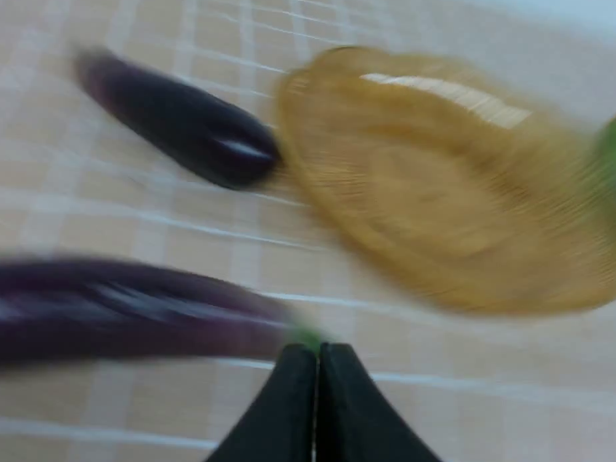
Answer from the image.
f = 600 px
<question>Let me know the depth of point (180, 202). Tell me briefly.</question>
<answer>Approximately 32.1 cm.</answer>
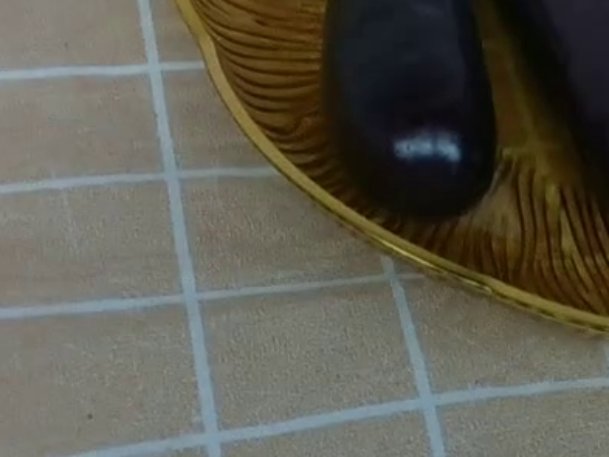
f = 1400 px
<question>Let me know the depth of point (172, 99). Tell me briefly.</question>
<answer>Approximately 37.8 cm.</answer>
